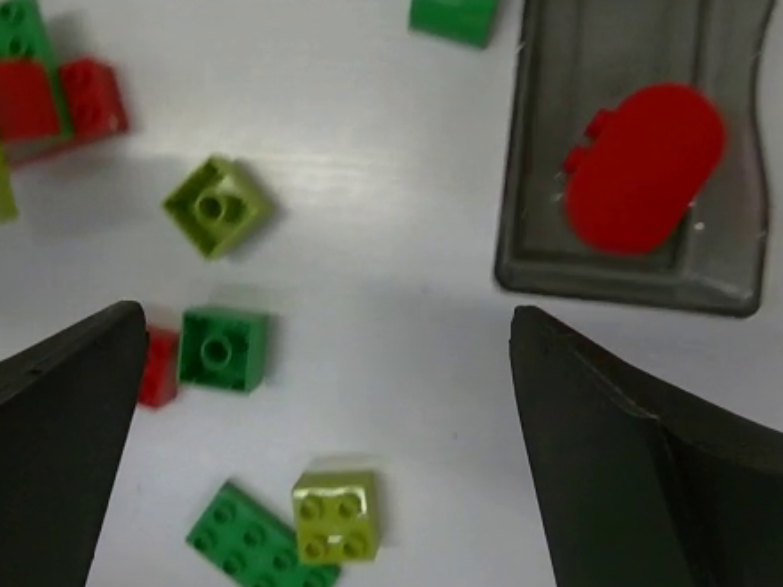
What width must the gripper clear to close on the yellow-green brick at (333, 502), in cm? A gripper closing on the yellow-green brick at (333, 502) needs an opening of about 3.3 cm.
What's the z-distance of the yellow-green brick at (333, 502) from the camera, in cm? The yellow-green brick at (333, 502) appears at a camera distance of 28.3 cm.
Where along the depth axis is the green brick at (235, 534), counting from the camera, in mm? Along the camera's viewing axis, the green brick at (235, 534) is 303 mm out.
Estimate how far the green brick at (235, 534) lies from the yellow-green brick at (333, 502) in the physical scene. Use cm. The estimated distance from the green brick at (235, 534) to the yellow-green brick at (333, 502) is 5.2 cm.
